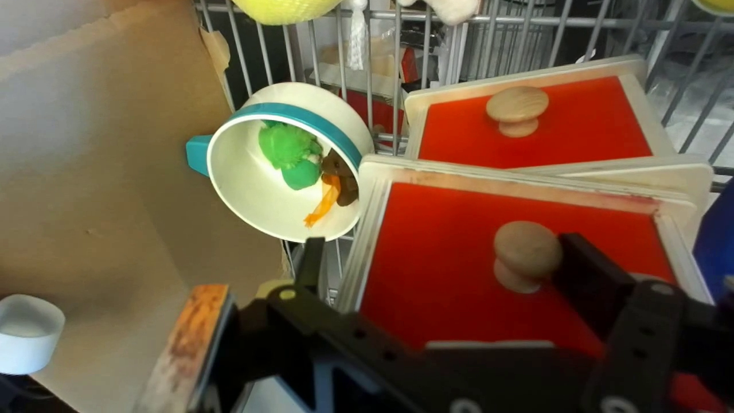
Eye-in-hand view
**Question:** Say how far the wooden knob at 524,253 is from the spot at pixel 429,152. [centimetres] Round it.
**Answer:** 12 centimetres

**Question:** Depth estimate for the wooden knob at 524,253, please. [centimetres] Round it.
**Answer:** 15 centimetres

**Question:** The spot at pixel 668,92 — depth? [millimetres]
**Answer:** 273 millimetres

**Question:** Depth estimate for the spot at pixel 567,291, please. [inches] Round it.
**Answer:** 6 inches

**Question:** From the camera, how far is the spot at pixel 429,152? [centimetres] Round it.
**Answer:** 26 centimetres

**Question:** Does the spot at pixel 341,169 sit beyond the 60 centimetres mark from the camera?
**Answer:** no

